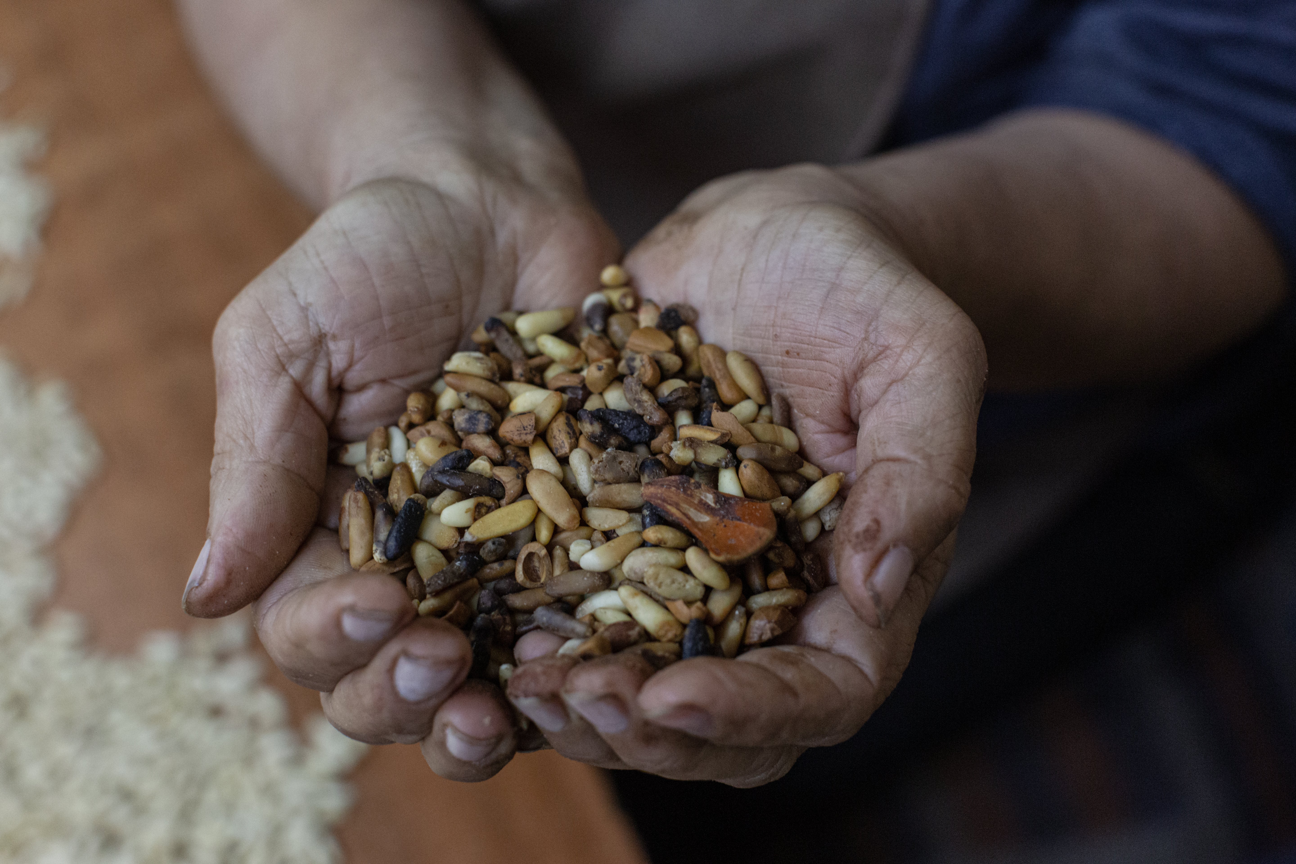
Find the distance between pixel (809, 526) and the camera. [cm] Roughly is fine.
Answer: approx. 27 cm
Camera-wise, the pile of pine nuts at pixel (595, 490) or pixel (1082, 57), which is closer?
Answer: the pile of pine nuts at pixel (595, 490)
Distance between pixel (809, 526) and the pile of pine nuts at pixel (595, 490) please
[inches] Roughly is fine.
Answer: approx. 2 in
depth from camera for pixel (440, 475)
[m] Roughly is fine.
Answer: approx. 0.27 m
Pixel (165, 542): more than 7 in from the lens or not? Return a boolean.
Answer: true
